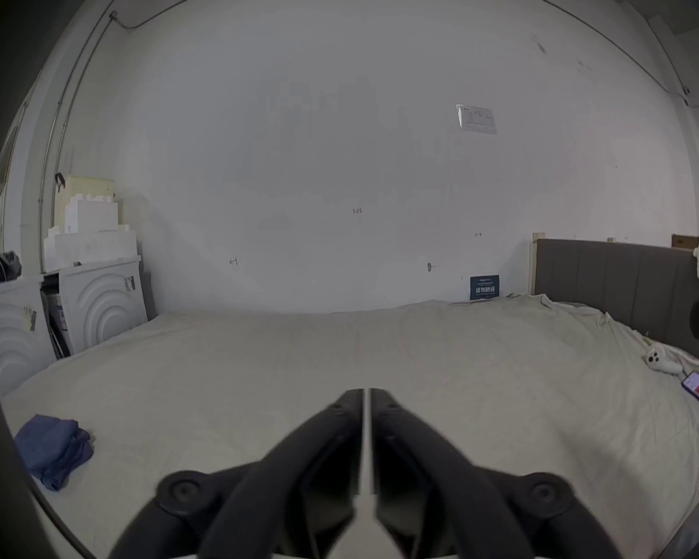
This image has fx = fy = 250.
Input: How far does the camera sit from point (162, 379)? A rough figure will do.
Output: 51 centimeters.
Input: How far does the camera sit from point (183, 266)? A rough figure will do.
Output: 121 centimeters.
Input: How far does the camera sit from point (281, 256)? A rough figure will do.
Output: 119 centimeters.
